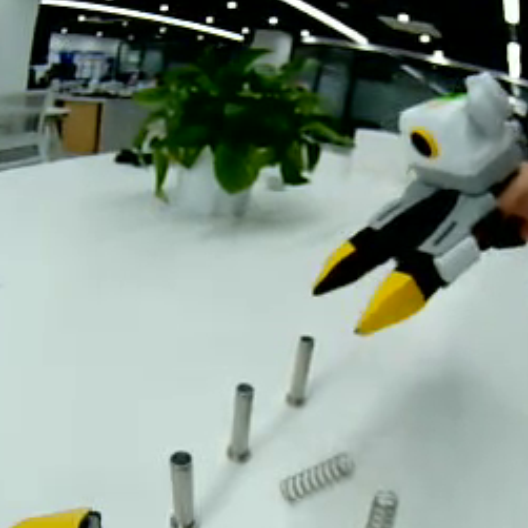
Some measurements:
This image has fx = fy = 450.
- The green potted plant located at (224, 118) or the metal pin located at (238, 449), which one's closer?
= metal pin
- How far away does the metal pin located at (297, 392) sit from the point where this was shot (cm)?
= 35.1
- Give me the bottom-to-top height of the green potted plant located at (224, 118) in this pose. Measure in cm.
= 26.6
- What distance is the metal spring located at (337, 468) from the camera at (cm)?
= 29.0
